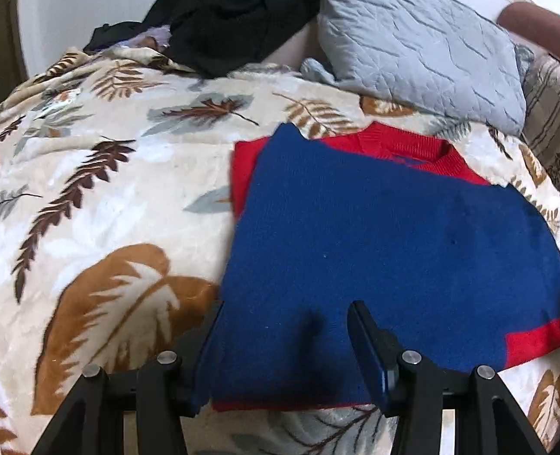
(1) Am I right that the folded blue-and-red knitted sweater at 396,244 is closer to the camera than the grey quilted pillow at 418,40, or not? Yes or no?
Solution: Yes
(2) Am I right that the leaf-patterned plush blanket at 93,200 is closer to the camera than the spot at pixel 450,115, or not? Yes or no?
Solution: Yes
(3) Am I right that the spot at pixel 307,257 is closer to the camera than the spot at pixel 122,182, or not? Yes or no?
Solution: Yes
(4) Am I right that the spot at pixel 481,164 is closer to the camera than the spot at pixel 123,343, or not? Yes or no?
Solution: No
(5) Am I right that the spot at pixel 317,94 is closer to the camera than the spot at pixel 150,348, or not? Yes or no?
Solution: No
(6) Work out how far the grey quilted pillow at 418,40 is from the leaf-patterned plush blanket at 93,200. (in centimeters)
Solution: 56.8
